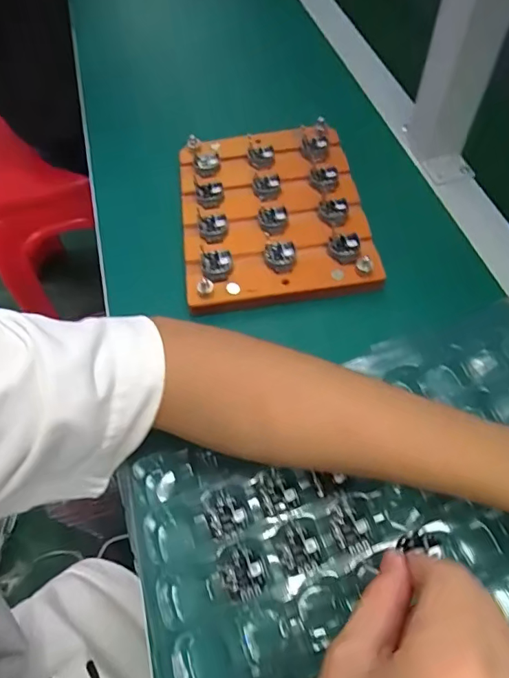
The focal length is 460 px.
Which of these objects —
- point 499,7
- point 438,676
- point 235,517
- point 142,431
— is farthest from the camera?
point 499,7

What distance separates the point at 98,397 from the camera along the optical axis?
0.216 meters

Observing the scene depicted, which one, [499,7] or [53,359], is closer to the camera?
[53,359]

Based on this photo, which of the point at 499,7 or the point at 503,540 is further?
the point at 499,7

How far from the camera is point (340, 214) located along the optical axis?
1.247ft

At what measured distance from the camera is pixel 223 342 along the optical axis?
252 mm

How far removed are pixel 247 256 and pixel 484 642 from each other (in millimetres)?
284

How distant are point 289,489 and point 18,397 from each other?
16.2cm

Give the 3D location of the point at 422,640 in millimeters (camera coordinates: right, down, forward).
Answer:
(53, 95, 145)

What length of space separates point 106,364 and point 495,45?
37.3 centimetres

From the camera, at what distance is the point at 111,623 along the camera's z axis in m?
0.371

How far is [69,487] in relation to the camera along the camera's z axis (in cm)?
26.2

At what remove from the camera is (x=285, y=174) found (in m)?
0.413

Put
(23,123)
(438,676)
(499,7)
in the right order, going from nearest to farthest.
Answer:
1. (438,676)
2. (499,7)
3. (23,123)

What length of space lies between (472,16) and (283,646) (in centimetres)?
42.8

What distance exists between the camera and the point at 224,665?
0.236 meters

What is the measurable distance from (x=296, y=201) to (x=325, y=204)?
0.025 metres

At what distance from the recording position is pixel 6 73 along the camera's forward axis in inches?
29.67

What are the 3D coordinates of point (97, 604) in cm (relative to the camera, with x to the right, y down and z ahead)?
(-13.0, 22.0, 38.0)

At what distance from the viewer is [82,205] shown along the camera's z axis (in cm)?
83.7

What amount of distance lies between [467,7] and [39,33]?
58.5cm

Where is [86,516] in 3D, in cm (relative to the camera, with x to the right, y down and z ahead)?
(-27.8, 29.2, 75.9)

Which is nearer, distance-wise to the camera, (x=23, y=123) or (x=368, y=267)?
(x=368, y=267)
